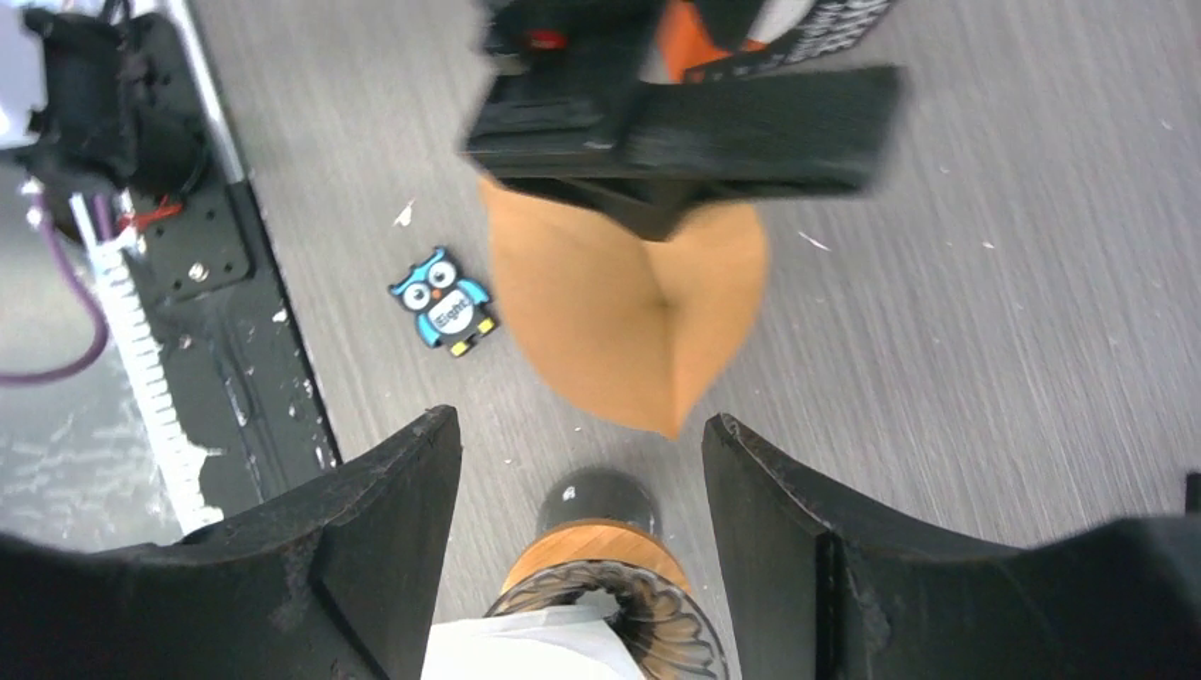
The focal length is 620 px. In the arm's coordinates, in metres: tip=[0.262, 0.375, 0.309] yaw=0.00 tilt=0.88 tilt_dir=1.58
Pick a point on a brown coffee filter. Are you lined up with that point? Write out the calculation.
Brown coffee filter: at (628, 310)
Going straight down, the gripper lands at: (585, 400)
Offset right in the image ≈ 0.015 m
Offset up in the image ≈ 0.032 m
Image right, in the arm's axes = (cos(yaw), sin(yaw)) = (cos(0.00), sin(0.00)) = (1.000, 0.000)
Image up, in the arm's axes = (-sin(yaw), cos(yaw)) = (0.000, 1.000)
Move = offset right · image right + offset up · image up = 0.015 · (1.000, 0.000) + 0.032 · (0.000, 1.000) = (0.015, 0.032) m
New position = tip + move = (0.262, 0.375) + (0.015, 0.032) = (0.277, 0.407) m
Distance to move = √(0.015² + 0.032²) = 0.035 m
Lined up (within 0.02 m)? 0.035 ≥ 0.02, so no
